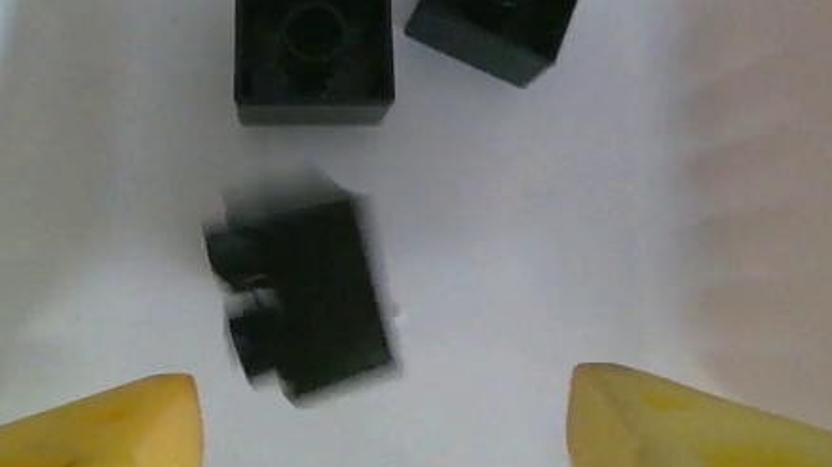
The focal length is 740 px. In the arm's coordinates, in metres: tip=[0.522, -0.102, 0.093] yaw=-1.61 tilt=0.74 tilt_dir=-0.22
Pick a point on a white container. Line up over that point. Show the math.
White container: at (720, 205)
Spot straight below the gripper: (333, 383)
Error right in the picture ≈ 0.086 m
Error up in the picture ≈ 0.036 m
Picture right, in the arm's axes = (cos(yaw), sin(yaw)) = (cos(-1.61), sin(-1.61)) = (-0.039, -0.999)
Picture up, in the arm's axes = (-sin(yaw), cos(yaw)) = (0.999, -0.039)
Move = error right × picture right + error up × picture up = 0.086 × (-0.039, -0.999) + 0.036 × (0.999, -0.039) = (0.033, -0.087) m
Target = tip + move = (0.522, -0.102) + (0.033, -0.087) = (0.555, -0.189) m
Length of the move = √(0.033² + (-0.087)²) = 0.093 m
Already lined up (within 0.02 m)? 0.093 ≥ 0.02, so no
